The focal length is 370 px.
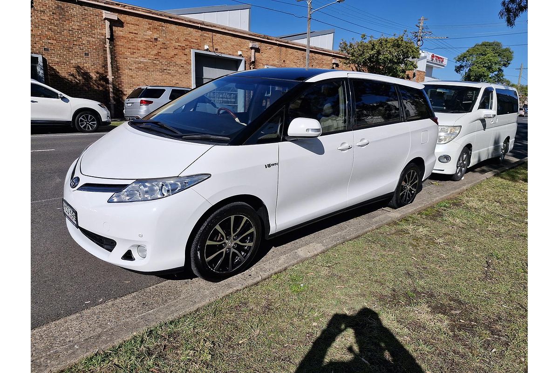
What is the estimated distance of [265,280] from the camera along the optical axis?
128 inches

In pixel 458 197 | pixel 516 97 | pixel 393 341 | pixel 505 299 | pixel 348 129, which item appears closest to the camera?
pixel 393 341

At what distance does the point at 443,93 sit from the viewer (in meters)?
7.74

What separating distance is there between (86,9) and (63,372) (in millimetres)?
19131

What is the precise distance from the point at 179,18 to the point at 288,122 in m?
19.1

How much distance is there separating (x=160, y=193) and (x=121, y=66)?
18285 mm

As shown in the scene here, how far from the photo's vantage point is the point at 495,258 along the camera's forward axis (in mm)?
3951

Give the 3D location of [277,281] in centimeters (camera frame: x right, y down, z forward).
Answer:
(-1, 83, 322)

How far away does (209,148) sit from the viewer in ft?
9.78

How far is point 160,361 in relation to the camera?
2.27 metres

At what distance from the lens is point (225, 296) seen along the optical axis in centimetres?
296

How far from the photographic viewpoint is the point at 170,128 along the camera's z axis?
3.42m

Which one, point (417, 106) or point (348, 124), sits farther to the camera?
point (417, 106)

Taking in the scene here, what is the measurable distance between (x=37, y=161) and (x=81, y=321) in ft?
20.4

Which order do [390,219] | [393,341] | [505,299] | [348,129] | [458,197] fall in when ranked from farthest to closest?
[458,197] → [390,219] → [348,129] → [505,299] → [393,341]

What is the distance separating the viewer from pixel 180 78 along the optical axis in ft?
67.8

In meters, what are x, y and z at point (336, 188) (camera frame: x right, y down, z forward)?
(0.62, 0.02, 4.04)

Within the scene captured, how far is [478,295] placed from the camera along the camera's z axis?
322 cm

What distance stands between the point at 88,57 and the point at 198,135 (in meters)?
17.4

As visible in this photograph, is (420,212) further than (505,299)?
Yes

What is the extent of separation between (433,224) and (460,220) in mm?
495

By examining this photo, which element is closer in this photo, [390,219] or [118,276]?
[118,276]

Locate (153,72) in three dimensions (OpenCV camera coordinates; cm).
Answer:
(-669, -602, 1958)
